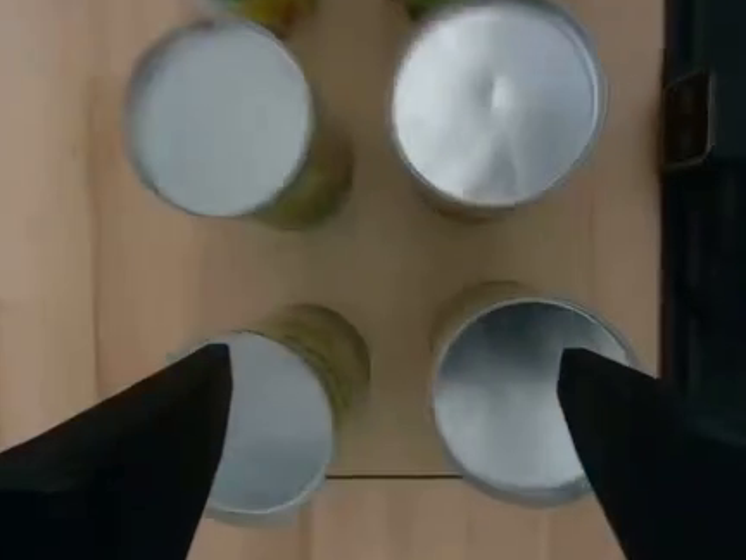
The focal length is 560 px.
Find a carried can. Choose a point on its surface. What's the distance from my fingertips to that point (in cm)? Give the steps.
Where the fingertips would meet: pixel (407, 379), depth ≈ 11.0 cm
Carried can: pixel (503, 329), depth ≈ 17.5 cm
Forward = object depth − fingertip depth = 17.5 − 11.0 = 6.5 cm
Right of the fingertips ≈ 3.6 cm
Down from the fingertips ≈ -0.4 cm
Total distance = √(forward² + right² + down²) = √(6.5² + 3.6² + (-0.4)²) = 7.4 cm
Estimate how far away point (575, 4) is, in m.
0.291
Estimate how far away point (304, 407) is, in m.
0.188
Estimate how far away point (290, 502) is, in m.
0.190
